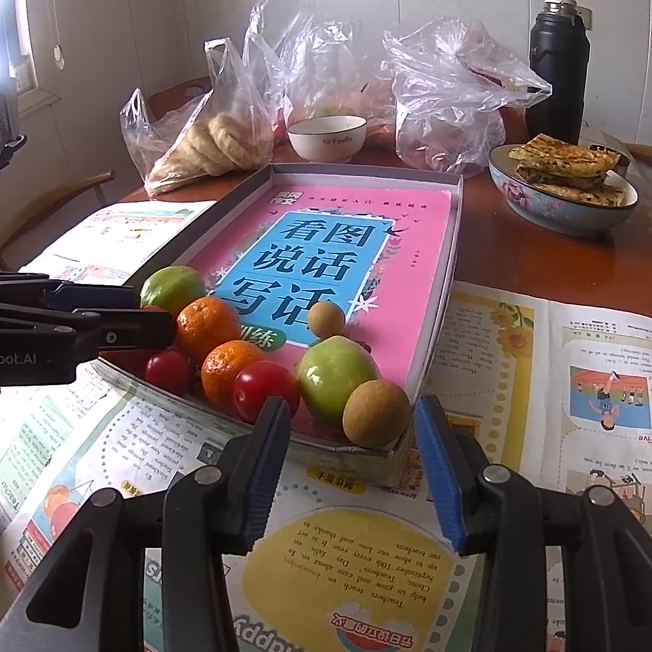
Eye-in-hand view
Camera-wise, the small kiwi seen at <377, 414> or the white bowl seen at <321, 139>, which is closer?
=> The small kiwi.
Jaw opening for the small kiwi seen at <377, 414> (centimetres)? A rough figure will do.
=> Approximately 3 centimetres.
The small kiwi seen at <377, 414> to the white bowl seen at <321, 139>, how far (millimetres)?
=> Approximately 406 millimetres.
